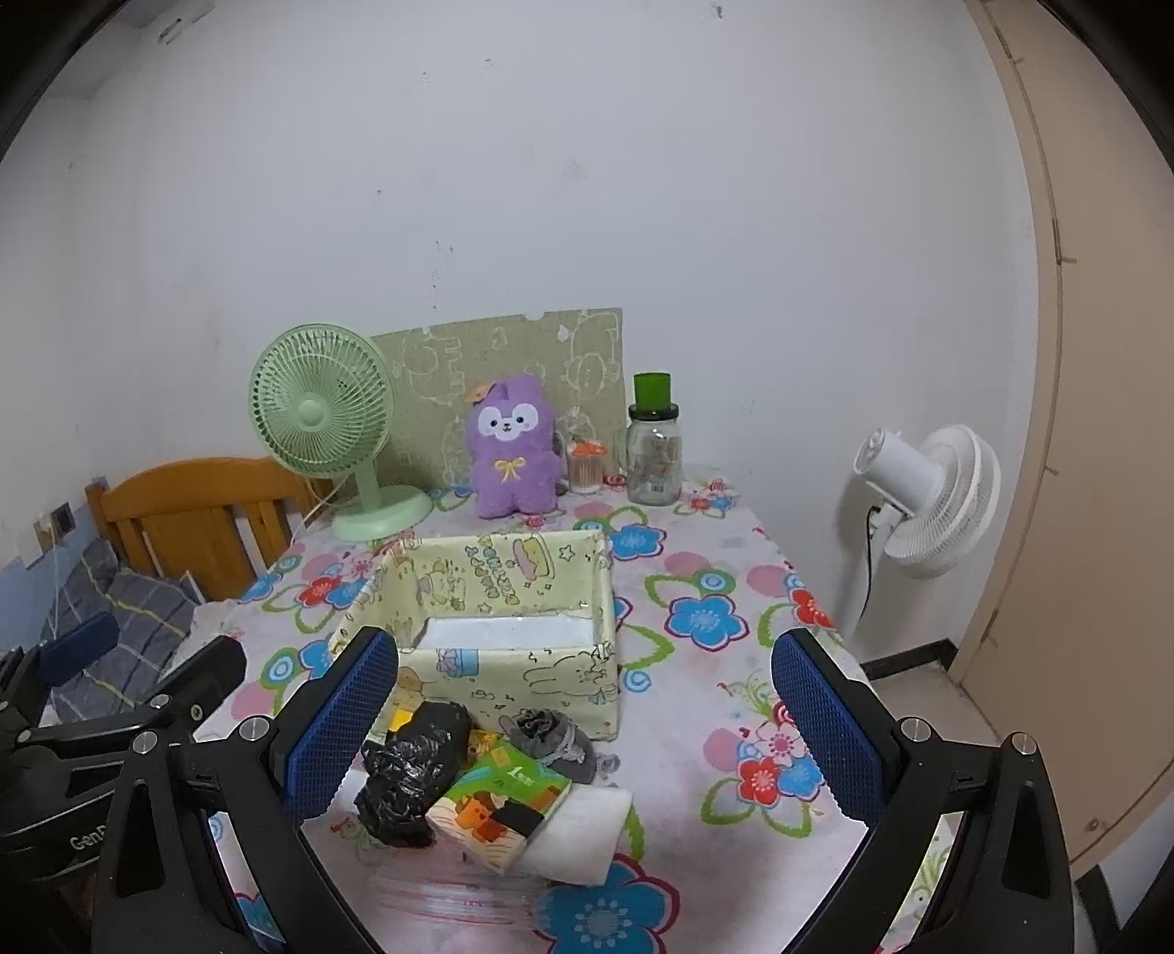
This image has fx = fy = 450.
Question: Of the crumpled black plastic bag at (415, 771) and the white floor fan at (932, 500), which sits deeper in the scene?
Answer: white floor fan

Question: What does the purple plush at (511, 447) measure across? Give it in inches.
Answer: 5.5

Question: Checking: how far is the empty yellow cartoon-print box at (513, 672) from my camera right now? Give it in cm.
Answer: 26.1

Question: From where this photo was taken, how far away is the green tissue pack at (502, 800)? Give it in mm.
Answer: 208

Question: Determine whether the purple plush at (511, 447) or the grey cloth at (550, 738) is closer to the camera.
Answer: grey cloth

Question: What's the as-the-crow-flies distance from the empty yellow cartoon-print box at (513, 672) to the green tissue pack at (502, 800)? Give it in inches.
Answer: 3.2

